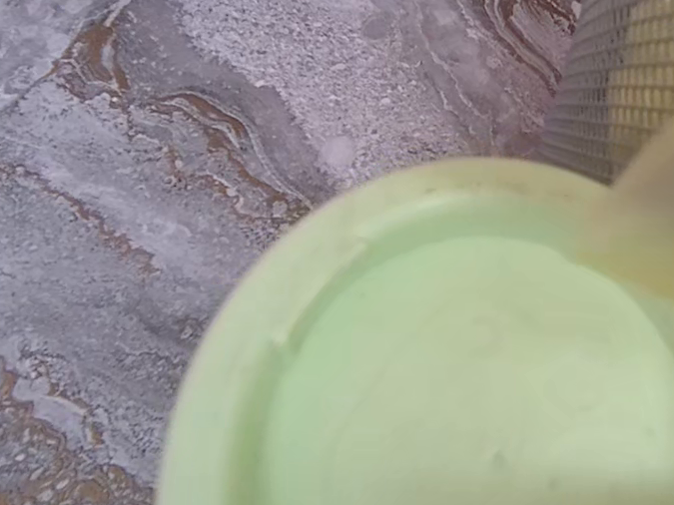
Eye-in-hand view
Q: From the camera's viewpoint, is the point at [333, 100] closer in than the point at [439, 463]?
A: no
Q: The point at [322, 102] from the point at [439, 463], distance?
A: Around 19.6 cm.
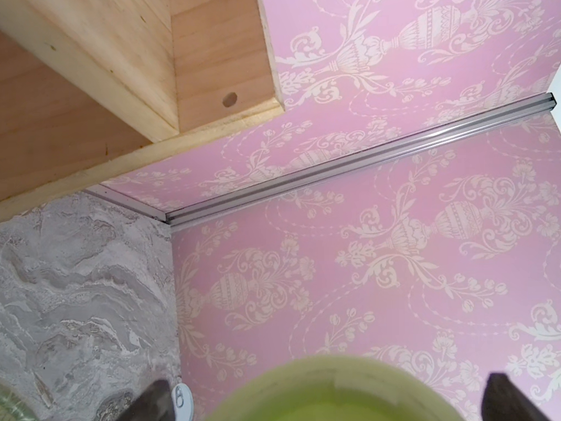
Q: From the camera's viewpoint, is the point at [119, 270] closer in than the point at [176, 40]?
A: no
Q: The point at [442, 68] from the point at [107, 163], distance?
A: Around 61.5 cm.
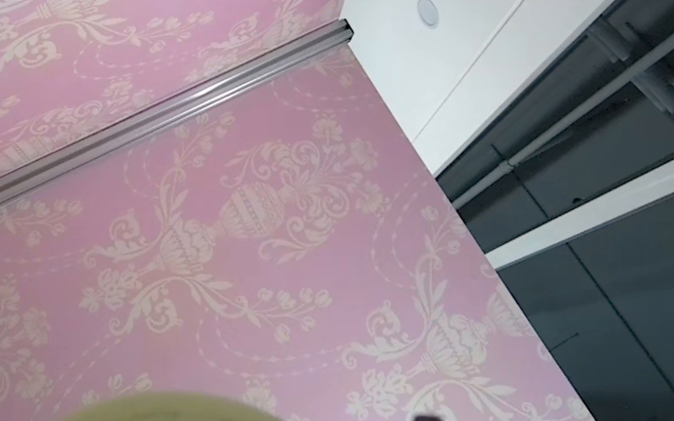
Q: From the camera's viewpoint, is the point at [41, 13] closer in than the point at [484, 364]?
A: yes
Q: The point at [45, 364] from the point at [387, 382], distance?
A: Around 47.7 cm.
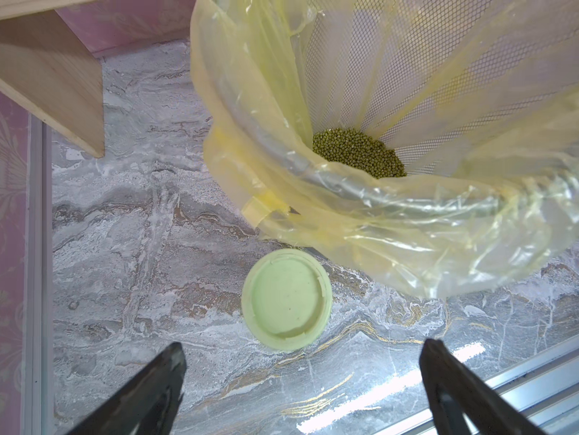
Q: From the camera's viewpoint, is the point at [555, 287] closer in than the point at [389, 42]?
A: no
Q: The point at [351, 399] from the point at [243, 261], distance?
A: Around 21.9 cm.
